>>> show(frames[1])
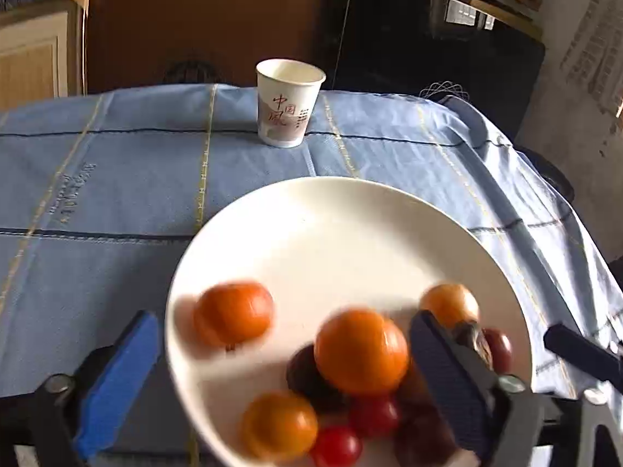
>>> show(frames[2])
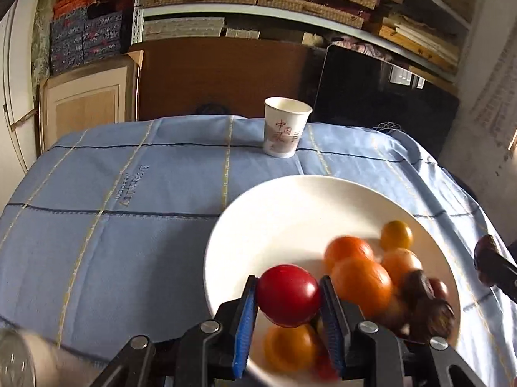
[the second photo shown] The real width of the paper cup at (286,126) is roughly 6.1 cm.
